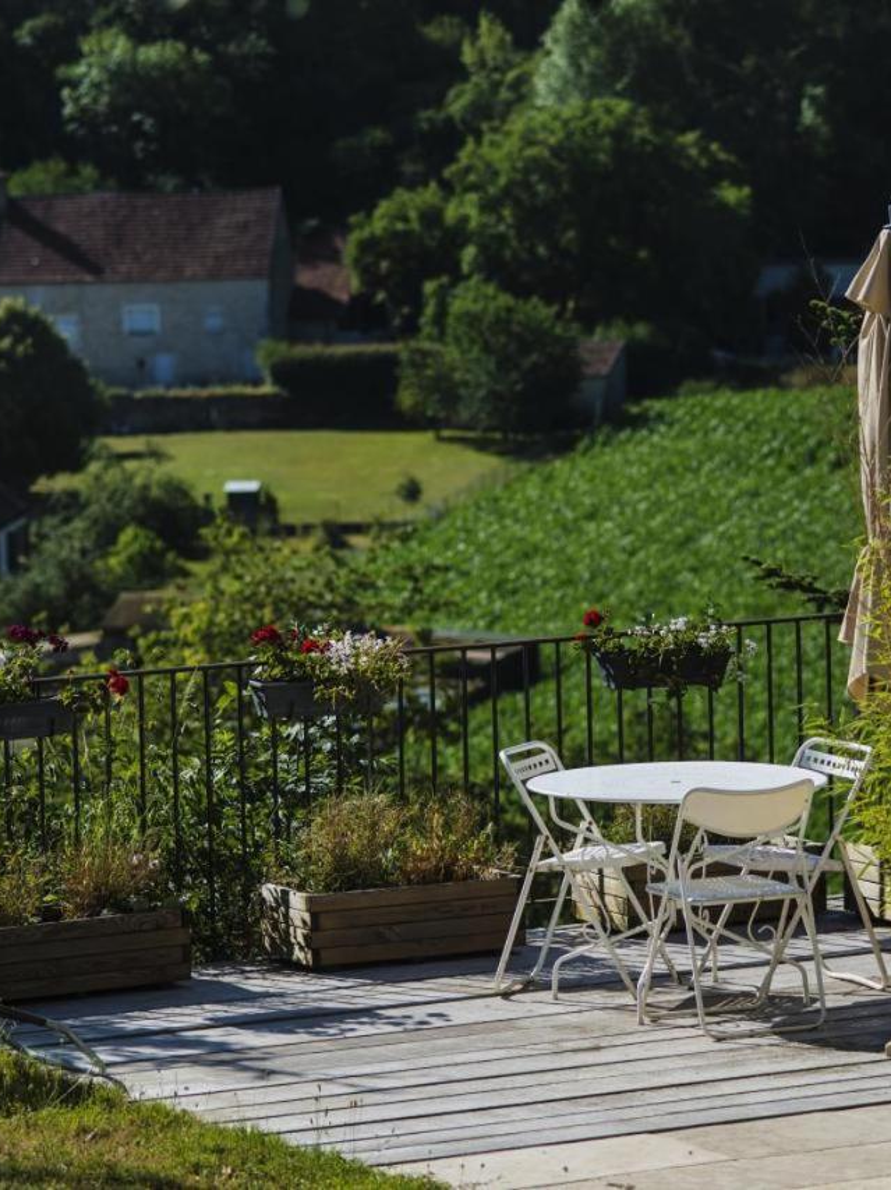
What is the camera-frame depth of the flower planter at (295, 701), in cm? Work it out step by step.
Edge pixels: (255, 703), (329, 705)
Actual size across the view ≈ 25.7 cm
Apparent size = √((329 − 255)² + (705 − 703)²) = 74 px
Focal length ≈ 4380 px
Depth = focal length × actual size / apparent size = 4380 × 25.7 / 74 = 1521.2 cm
